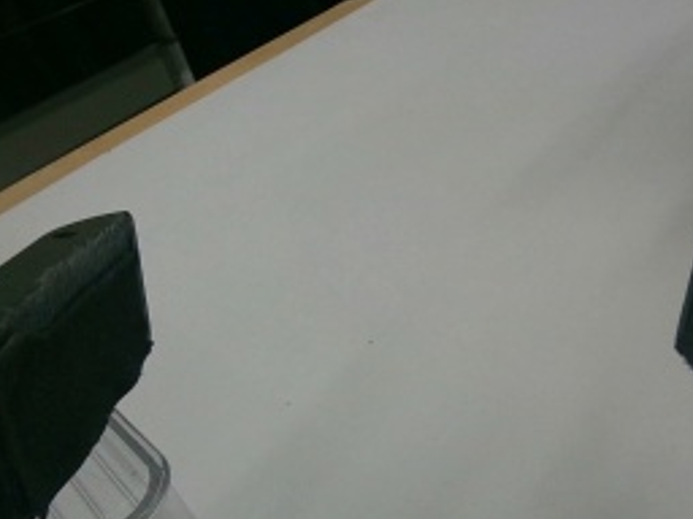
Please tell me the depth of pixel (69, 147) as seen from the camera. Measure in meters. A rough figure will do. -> 1.70 m
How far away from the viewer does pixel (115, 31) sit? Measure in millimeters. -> 1850 mm
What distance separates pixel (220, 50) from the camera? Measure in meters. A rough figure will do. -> 2.36 m
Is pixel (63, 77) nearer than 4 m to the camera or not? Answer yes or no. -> yes
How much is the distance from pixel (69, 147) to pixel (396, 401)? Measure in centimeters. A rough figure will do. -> 173 cm
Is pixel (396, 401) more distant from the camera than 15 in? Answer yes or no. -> no
